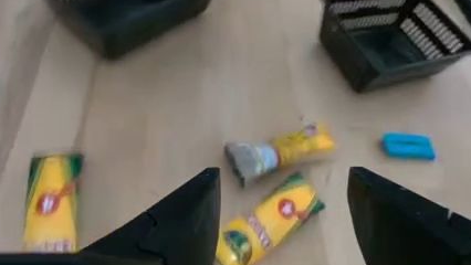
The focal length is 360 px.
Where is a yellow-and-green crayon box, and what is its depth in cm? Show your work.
Pixel: (54, 169)
Endpoints: (27, 200), (76, 204)
Size in pixels = √((76 - 27)² + (204 - 200)²) = 49 px
True size ≈ 3.0 cm
Distance from the camera = focal length · true size / size in pixels = 360 · 3.0 / 49 = 22.0 cm
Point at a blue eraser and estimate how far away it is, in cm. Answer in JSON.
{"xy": [404, 145], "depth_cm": 34.3}
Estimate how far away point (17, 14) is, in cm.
33.2
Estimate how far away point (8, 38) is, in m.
0.32
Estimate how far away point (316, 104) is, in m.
0.36
